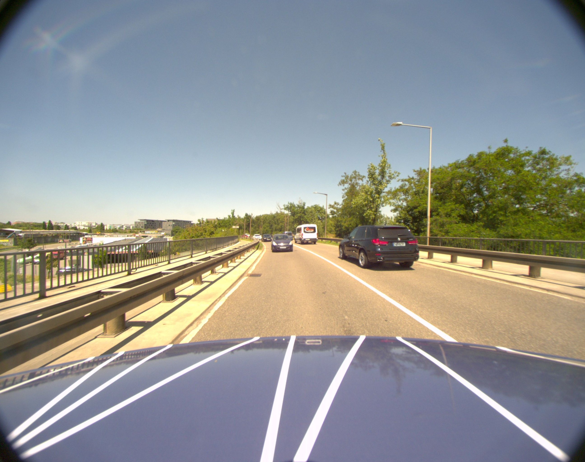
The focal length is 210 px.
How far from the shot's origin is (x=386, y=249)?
6.67 metres

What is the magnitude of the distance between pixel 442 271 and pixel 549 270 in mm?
2842

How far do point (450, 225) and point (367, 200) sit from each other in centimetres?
909

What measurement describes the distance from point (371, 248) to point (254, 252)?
1069 cm

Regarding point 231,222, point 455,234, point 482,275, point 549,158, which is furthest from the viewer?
point 231,222

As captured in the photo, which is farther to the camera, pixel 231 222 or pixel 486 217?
pixel 231 222

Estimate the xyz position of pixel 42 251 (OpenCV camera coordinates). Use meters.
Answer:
(-80.71, 5.71, 65.91)

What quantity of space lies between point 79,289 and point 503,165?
21758mm

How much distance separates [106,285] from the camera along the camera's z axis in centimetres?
592

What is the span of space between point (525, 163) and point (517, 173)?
64.8 inches

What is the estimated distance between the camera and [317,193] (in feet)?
123

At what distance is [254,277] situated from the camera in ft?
24.9

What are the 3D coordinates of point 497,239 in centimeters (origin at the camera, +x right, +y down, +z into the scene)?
(1246, 36, 1256)

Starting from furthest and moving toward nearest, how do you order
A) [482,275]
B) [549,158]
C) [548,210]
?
[548,210]
[549,158]
[482,275]

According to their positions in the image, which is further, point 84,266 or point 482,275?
point 482,275

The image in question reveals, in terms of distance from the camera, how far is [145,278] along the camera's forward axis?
6771 mm

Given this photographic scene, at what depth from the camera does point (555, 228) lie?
43.8 feet

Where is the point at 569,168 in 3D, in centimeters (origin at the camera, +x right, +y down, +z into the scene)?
(1877, -441, 1399)

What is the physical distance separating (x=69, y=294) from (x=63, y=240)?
10145 cm

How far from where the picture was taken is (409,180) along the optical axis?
84.2ft

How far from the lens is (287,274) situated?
7.94 m

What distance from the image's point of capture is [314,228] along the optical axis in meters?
25.6
